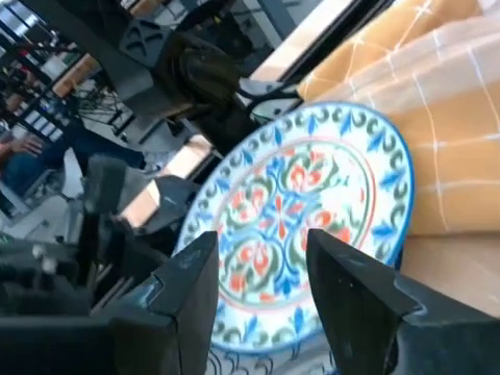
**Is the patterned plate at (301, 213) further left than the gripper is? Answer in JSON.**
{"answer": false}

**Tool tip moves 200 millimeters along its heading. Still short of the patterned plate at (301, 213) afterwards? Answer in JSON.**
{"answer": false}

